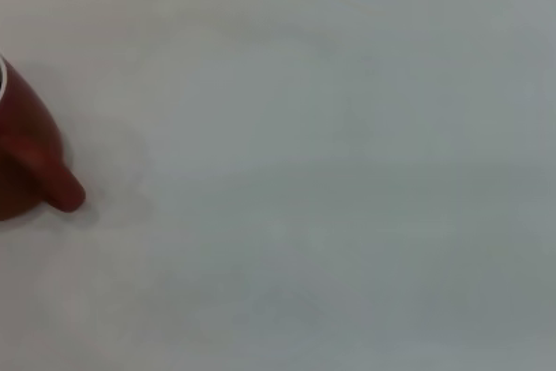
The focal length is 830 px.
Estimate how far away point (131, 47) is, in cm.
61.2
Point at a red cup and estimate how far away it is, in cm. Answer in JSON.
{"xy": [0, 165], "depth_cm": 49.1}
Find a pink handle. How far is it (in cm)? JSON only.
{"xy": [64, 193], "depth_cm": 51.5}
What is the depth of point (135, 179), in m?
0.56
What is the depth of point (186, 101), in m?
0.59
